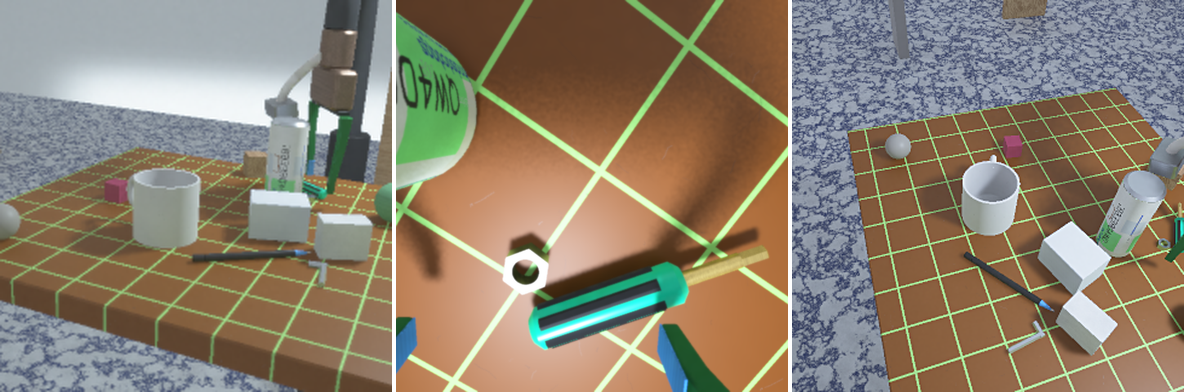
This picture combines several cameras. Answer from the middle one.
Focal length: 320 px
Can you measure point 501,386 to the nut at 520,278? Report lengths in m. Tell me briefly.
A string stretched from point 501,386 to the nut at 520,278 would measure 0.054 m.
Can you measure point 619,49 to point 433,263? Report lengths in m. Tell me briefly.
A string stretched from point 619,49 to point 433,263 would measure 0.110 m.
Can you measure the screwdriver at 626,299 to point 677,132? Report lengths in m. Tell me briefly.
A string stretched from the screwdriver at 626,299 to point 677,132 would measure 0.065 m.
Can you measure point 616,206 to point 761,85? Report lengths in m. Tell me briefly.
A string stretched from point 616,206 to point 761,85 would measure 0.070 m.
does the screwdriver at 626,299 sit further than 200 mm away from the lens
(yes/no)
no
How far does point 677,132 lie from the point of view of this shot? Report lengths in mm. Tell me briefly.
Point 677,132 has a depth from the camera of 125 mm.
